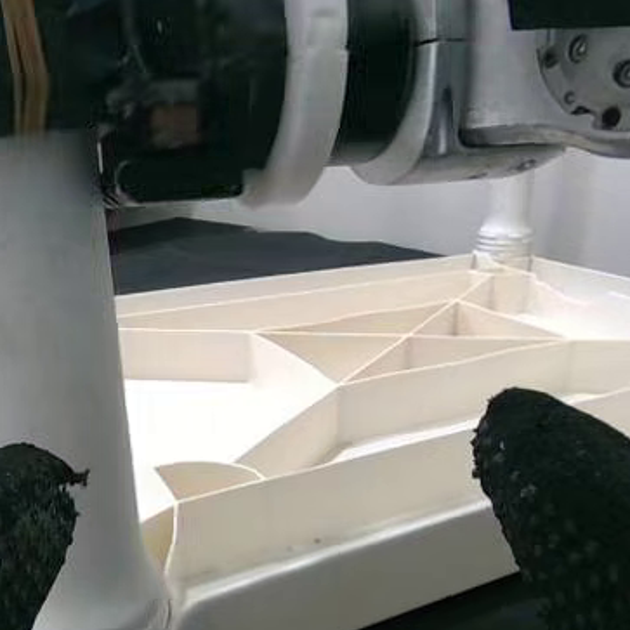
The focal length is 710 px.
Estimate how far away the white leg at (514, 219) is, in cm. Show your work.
True span ~ 3.4 cm
Edges: (487, 219), (530, 220)
Span in the image = sqrt((530 - 487)**2 + (220 - 219)**2) = 43 px
Distance = focal length * true span / span in the image = 710 * 3.4 / 43 = 56.1 cm
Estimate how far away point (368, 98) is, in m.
0.14
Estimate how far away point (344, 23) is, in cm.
12.8
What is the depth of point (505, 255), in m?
0.56
